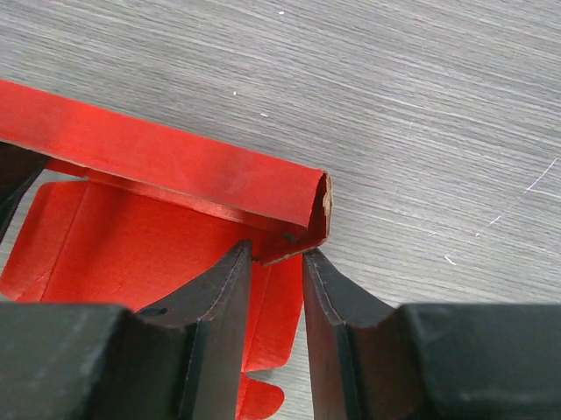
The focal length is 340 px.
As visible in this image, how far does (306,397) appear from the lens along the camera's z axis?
0.200 metres

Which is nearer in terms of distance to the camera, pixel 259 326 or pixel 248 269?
pixel 248 269

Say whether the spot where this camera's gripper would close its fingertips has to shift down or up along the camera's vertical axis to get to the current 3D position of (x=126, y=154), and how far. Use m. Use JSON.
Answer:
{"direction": "up", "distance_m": 0.037}

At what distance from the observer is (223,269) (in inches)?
4.29

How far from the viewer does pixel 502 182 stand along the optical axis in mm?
211

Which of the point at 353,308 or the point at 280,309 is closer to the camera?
the point at 353,308

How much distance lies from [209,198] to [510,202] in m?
0.191

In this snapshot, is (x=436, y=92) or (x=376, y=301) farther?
(x=436, y=92)

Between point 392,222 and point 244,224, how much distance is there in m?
0.088

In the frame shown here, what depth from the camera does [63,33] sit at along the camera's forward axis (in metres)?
0.198

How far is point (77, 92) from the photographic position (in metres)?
0.197

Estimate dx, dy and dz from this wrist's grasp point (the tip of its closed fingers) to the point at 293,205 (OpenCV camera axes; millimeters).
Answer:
(7, -20, -30)

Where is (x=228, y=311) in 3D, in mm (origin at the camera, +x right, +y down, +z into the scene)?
(-14, 26, 88)

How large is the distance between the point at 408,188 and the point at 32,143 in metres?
0.186

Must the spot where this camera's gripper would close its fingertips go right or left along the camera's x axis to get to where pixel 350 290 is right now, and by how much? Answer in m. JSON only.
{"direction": "right", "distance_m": 0.021}

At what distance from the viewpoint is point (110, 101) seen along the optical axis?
7.81 inches

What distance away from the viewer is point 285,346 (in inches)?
7.31

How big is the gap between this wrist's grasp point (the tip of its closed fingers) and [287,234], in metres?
0.025

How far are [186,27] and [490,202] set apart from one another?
213 mm

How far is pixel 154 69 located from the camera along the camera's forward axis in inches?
7.90

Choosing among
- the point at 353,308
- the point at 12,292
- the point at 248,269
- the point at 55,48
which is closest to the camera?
the point at 353,308

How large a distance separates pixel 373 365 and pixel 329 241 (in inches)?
6.13

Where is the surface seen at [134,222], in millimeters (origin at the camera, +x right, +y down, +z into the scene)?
(-80, 7, 186)

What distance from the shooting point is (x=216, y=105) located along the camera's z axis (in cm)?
20.2

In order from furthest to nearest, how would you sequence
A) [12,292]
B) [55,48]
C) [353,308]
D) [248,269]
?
[55,48], [12,292], [248,269], [353,308]

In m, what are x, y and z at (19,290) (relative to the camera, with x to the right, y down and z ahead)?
(-0.133, 0.041, 0.172)
